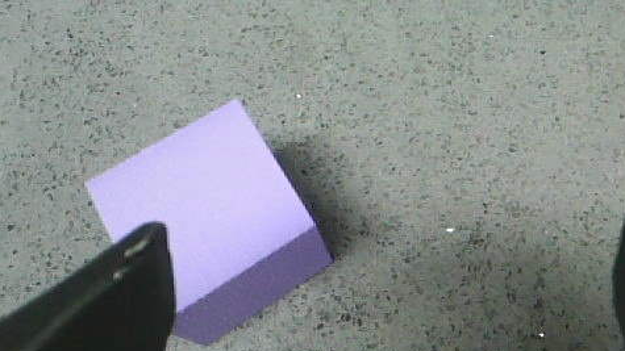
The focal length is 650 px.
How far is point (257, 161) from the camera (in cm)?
23.6
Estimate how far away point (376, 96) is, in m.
0.31
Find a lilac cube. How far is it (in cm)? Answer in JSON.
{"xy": [245, 242], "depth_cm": 22.3}
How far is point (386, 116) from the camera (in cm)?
30.8
